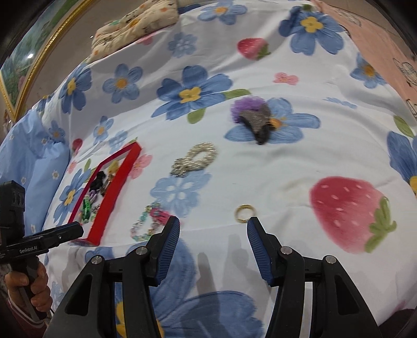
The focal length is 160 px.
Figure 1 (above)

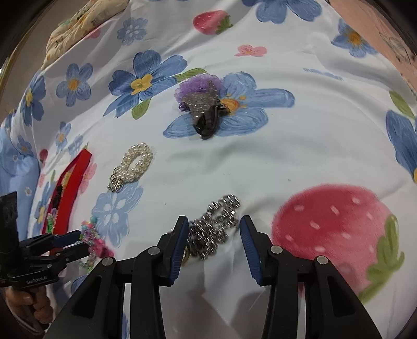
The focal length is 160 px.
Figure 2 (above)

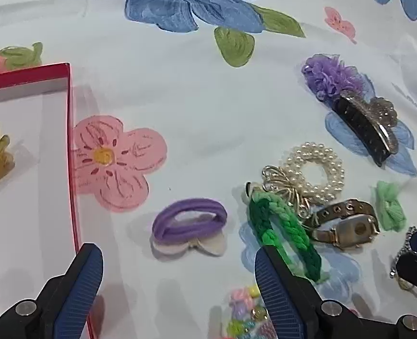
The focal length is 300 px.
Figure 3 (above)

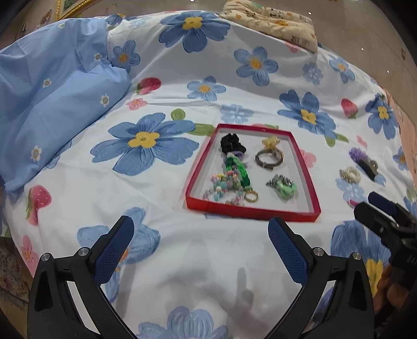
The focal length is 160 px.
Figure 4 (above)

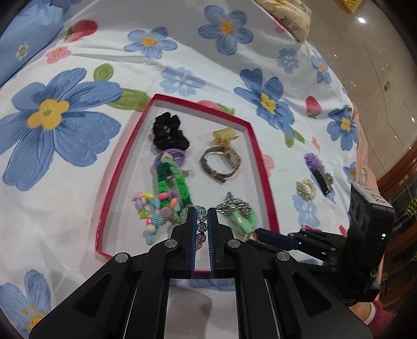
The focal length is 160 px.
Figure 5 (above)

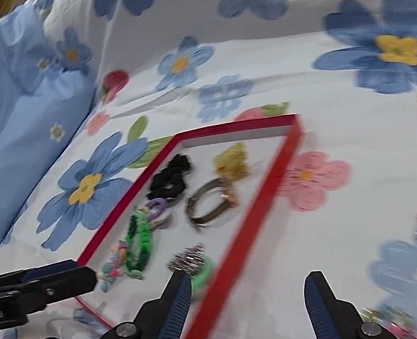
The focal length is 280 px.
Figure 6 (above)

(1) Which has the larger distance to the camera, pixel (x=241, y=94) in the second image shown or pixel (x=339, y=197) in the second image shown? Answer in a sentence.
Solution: I'd go with pixel (x=241, y=94) in the second image shown.
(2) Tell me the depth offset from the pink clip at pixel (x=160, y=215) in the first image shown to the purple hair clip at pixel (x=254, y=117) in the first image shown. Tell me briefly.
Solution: 37 mm more distance.
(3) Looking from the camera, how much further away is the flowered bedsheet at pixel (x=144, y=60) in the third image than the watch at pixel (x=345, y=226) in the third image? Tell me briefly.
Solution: About 34 mm further away.
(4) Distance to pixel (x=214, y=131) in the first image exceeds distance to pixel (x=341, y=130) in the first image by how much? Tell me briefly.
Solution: Roughly 118 mm farther from the camera.
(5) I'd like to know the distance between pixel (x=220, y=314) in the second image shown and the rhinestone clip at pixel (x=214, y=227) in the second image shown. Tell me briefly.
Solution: Around 69 mm.
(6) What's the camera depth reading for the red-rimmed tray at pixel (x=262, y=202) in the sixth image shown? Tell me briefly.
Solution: Looks like 241 mm.
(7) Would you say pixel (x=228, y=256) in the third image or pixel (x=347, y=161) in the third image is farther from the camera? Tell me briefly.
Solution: Probably pixel (x=347, y=161) in the third image.
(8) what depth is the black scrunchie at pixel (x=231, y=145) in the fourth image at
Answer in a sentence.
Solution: I'd say 370 mm.
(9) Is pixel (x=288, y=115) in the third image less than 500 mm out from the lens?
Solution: yes
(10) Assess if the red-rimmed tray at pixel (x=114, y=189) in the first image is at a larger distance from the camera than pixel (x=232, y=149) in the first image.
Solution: yes
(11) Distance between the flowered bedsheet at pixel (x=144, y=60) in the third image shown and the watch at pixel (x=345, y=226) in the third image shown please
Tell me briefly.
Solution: Around 228 mm.
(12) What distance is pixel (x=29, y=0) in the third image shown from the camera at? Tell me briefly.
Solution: About 246 mm from the camera.
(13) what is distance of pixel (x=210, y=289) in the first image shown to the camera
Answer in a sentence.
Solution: The depth is 127 mm.
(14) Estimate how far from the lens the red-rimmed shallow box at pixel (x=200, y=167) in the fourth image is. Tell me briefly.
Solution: Maybe 303 mm.
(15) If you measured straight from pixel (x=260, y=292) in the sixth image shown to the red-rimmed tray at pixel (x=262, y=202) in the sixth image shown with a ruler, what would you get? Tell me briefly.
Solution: About 81 mm.
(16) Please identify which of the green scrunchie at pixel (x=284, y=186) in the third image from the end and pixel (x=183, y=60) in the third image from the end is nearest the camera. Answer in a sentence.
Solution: That would be the green scrunchie at pixel (x=284, y=186) in the third image from the end.
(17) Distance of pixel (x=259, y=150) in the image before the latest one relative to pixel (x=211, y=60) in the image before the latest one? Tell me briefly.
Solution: Roughly 331 mm.
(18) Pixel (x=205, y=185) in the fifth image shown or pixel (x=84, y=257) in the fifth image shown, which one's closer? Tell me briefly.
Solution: Closer: pixel (x=84, y=257) in the fifth image shown
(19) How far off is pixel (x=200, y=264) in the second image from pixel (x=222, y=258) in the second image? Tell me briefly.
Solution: 18 mm or so.
